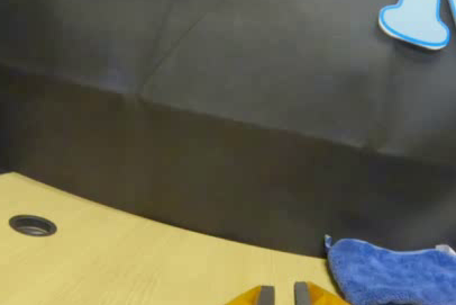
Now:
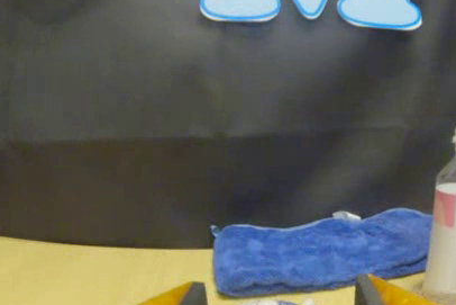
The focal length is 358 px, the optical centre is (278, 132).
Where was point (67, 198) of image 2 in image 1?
[183, 175]
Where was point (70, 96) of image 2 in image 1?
[223, 69]
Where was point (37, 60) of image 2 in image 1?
[195, 22]
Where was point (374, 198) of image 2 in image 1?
out of view
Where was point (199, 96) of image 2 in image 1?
[358, 104]
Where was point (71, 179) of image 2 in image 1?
[195, 156]
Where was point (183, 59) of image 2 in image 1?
[352, 64]
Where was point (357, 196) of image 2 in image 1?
out of view
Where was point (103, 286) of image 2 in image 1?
[221, 281]
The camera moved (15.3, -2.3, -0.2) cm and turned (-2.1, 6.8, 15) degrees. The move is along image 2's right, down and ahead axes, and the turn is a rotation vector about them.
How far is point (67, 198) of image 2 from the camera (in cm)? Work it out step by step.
Same point in image 1: (183, 175)
Lens distortion: too large to triangulate
Estimated depth ≈ 47.1 cm
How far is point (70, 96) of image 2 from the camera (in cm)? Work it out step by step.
Same point in image 1: (223, 69)
Lens distortion: too large to triangulate
Estimated depth ≈ 46.3 cm
